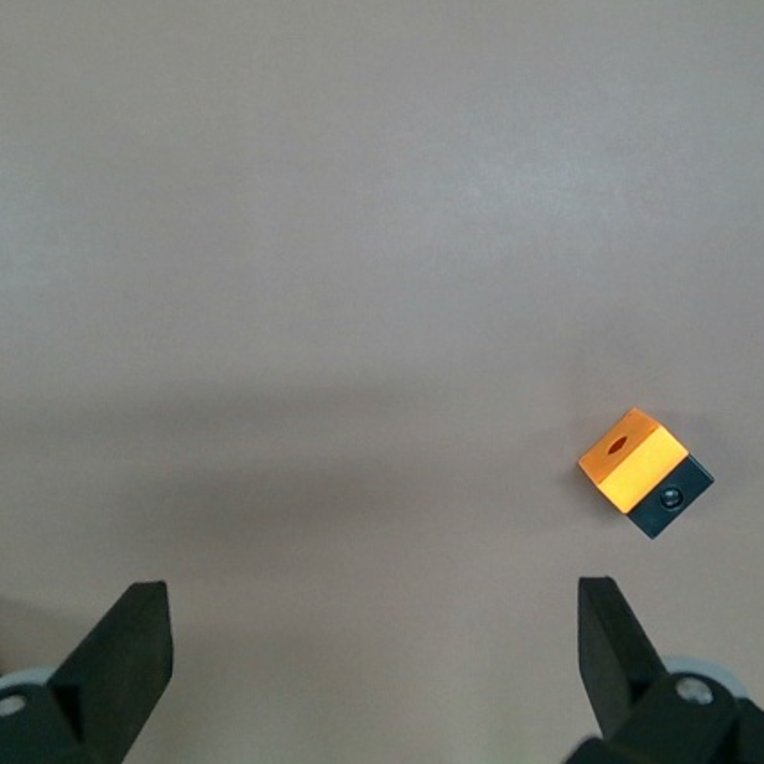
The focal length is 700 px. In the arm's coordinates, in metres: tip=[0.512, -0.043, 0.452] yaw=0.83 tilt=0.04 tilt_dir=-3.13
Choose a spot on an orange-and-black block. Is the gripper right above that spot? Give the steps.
Orange-and-black block: pixel (650, 476)
Where the gripper would land: (419, 360)
Gap right in the picture: about 0.186 m
Gap up in the picture: about -0.088 m
Picture right, in the arm's axes = (cos(yaw), sin(yaw)) = (cos(0.83), sin(0.83)) = (0.675, 0.738)
Picture up, in the arm's axes = (-sin(yaw), cos(yaw)) = (-0.738, 0.675)
Move = gap right * picture right + gap up * picture up = 0.186 * (0.675, 0.738) + (-0.088) * (-0.738, 0.675) = (0.190, 0.078) m
Target = tip + move = (0.512, -0.043) + (0.190, 0.078) = (0.702, 0.035) m
Distance to move = sqrt(0.190^2 + 0.078^2) = 0.205 m
Lined up (within 0.02 m)? 0.205 >= 0.02, so no
